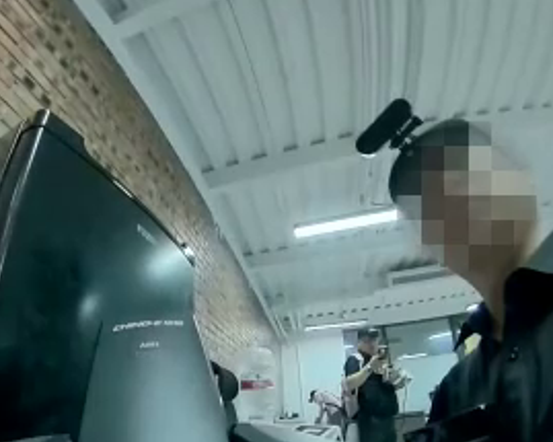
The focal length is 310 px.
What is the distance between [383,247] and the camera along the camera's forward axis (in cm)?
419.1

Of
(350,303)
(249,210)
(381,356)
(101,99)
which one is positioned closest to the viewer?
(101,99)

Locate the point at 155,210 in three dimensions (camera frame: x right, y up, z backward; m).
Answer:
(-0.563, 0.063, -1.417)

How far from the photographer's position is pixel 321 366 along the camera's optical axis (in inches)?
179.26

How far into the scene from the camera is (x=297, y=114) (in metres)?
2.484

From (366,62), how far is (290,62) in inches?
21.16

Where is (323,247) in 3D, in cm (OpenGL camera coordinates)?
(60.3, -33.0, -416.7)

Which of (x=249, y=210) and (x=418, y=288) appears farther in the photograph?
(x=418, y=288)

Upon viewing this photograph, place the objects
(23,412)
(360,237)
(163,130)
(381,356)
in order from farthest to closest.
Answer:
(360,237) → (381,356) → (163,130) → (23,412)

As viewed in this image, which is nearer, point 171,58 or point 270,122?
point 171,58

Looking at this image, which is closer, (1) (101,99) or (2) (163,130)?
(1) (101,99)

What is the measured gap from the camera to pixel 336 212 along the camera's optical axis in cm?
368.2

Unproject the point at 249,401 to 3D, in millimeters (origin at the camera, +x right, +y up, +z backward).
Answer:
(-94, -1043, -1655)

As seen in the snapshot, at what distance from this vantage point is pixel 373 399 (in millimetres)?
2316

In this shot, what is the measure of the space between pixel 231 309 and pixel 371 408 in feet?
4.556

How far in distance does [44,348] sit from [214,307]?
1.982m

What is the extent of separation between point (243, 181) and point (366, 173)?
48.88 inches

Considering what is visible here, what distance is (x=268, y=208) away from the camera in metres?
3.405

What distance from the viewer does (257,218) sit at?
353.7 cm

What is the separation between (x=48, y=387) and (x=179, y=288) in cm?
32.3

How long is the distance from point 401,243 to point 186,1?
3722 millimetres

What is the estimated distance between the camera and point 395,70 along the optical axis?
231.6 cm

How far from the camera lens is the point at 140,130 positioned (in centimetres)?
146.1
